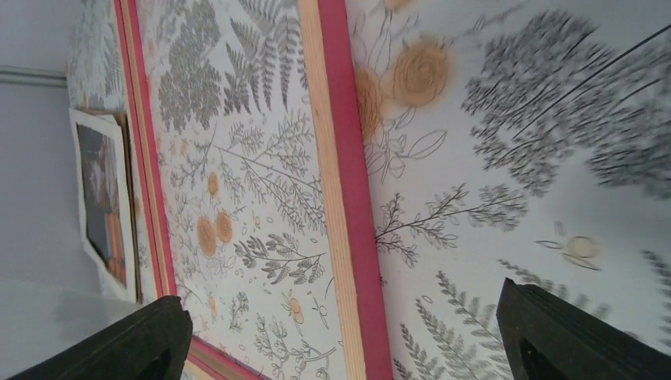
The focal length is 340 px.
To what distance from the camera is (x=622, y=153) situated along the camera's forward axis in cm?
10.2

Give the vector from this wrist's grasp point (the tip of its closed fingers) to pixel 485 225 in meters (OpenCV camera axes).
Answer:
(0.057, -0.021, 0.039)

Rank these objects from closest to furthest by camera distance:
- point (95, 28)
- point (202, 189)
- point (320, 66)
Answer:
point (320, 66)
point (202, 189)
point (95, 28)

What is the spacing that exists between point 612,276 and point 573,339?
0.06 m

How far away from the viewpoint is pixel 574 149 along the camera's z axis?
111 millimetres

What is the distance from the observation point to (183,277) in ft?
1.24

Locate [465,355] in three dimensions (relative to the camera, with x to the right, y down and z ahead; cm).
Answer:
(5.6, 7.0, 14.6)

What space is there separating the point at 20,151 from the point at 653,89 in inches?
39.92

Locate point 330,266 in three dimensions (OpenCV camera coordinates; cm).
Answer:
(-0.4, 4.3, 20.2)

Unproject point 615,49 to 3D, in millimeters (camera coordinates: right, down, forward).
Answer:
(83, -43, 101)

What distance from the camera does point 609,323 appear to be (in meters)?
0.11

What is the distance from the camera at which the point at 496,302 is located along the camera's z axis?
13.4 cm

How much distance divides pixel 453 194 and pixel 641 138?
0.06 m

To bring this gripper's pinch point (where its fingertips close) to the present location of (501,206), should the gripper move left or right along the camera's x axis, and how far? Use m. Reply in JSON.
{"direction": "right", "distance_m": 0.061}

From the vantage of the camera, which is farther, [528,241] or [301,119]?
[301,119]

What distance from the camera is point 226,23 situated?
253mm

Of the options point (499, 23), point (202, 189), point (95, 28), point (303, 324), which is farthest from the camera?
point (95, 28)

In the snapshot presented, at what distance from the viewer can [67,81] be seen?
2.473 ft

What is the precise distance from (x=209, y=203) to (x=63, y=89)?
774mm

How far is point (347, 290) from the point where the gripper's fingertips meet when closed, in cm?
7.6

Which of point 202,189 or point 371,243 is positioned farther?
point 202,189

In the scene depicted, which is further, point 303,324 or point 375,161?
point 303,324

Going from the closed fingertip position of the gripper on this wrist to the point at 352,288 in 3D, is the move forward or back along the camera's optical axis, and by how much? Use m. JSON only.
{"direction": "forward", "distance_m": 0.072}

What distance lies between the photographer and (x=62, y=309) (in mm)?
744

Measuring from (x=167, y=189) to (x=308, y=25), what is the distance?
29.0cm

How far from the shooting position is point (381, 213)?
0.558 ft

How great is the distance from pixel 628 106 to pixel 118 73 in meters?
0.56
